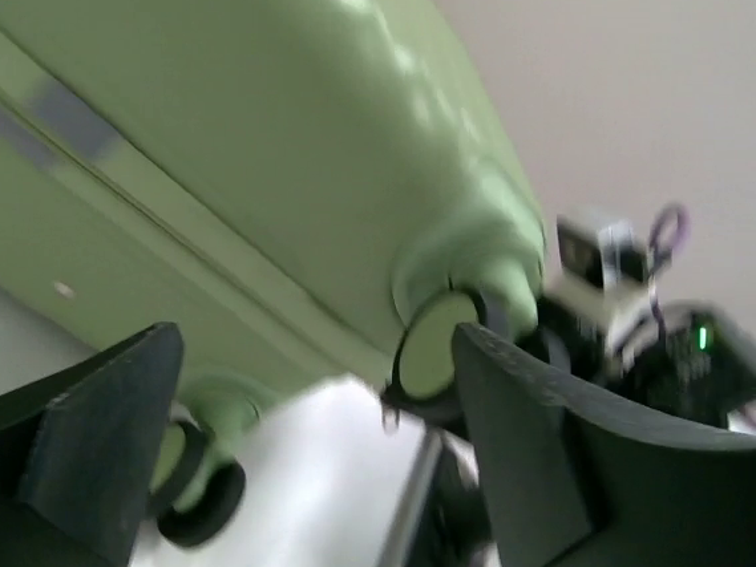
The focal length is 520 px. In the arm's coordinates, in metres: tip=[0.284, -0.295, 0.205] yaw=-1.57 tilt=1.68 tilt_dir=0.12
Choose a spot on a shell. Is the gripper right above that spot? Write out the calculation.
Shell: at (238, 121)
Going straight down, the gripper lands at: (7, 524)
Gap right in the picture ≈ -0.037 m, ignoring height (the point only appears right of the landing spot because of the viewpoint)
Gap up in the picture ≈ 0.093 m
Picture right, in the arm's axes = (cos(yaw), sin(yaw)) = (cos(-1.57), sin(-1.57)) = (0.001, -1.000)
Picture up, in the arm's axes = (-sin(yaw), cos(yaw)) = (1.000, 0.001)
Move = gap right * picture right + gap up * picture up = -0.037 * (0.001, -1.000) + 0.093 * (1.000, 0.001) = (0.093, 0.037) m
Goal = tip + move = (0.284, -0.295) + (0.093, 0.037) = (0.377, -0.258) m
Distance to move = sqrt(0.093^2 + 0.037^2) = 0.100 m
Lined up (within 0.02 m)? 0.100 >= 0.02, so no
